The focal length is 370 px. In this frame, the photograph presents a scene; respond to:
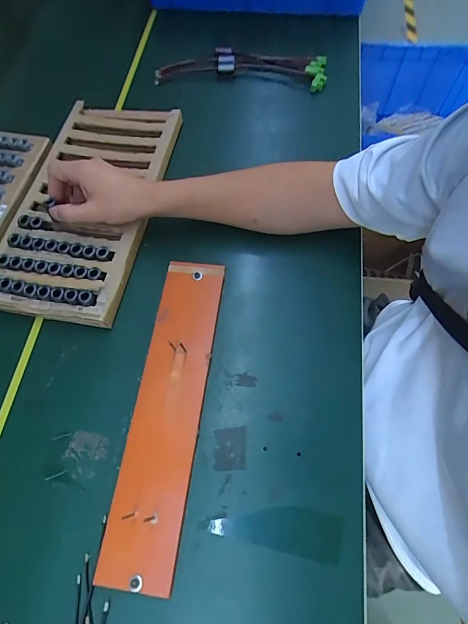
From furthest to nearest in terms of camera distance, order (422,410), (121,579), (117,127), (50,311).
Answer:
(117,127), (50,311), (422,410), (121,579)

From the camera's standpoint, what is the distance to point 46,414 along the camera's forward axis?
0.41m

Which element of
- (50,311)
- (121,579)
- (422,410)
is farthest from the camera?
(50,311)

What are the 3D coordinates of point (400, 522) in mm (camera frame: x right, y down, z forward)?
(161, 203, 354)

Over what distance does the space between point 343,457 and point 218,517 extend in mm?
138

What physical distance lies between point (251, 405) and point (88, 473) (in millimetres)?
185

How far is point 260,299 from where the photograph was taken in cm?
45.9

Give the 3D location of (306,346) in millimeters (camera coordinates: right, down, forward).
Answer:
(86, 40, 435)

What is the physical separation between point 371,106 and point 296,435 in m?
1.12

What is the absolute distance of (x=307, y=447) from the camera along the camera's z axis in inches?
15.10

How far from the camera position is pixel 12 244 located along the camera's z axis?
0.48 m

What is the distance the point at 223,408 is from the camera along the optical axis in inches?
15.79

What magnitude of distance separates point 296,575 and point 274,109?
62.4 cm

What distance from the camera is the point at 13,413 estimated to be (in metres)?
0.41

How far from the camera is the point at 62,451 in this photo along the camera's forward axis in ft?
1.29

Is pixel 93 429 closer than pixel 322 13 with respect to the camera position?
Yes

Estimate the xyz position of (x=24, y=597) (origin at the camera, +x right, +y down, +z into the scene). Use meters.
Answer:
(-0.194, 0.264, 0.339)

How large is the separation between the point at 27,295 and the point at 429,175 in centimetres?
45.6

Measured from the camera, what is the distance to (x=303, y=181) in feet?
1.43

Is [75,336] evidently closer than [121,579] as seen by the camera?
No

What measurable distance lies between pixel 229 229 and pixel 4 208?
320 mm

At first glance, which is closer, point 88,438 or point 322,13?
point 88,438

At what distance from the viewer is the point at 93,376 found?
0.43 m
